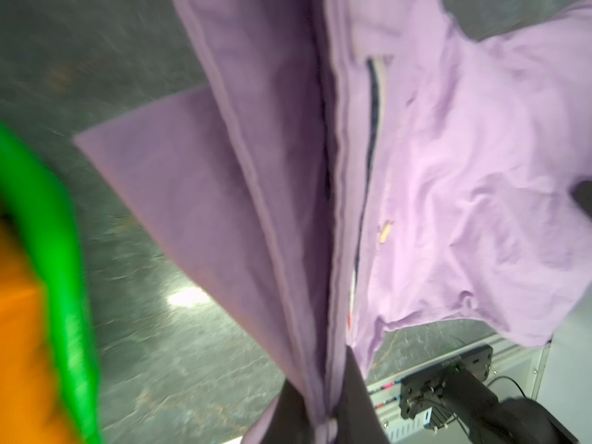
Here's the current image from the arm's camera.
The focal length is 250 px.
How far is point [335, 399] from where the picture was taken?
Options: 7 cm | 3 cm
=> 7 cm
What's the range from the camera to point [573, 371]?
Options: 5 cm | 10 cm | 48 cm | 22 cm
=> 48 cm
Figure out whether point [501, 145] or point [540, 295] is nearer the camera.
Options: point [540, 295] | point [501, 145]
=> point [501, 145]
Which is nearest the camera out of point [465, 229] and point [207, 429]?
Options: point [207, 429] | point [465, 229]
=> point [465, 229]
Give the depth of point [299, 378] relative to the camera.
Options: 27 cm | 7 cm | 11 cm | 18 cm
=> 7 cm
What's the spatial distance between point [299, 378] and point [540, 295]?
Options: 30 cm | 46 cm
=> 30 cm
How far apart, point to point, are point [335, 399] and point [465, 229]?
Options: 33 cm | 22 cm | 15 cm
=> 22 cm
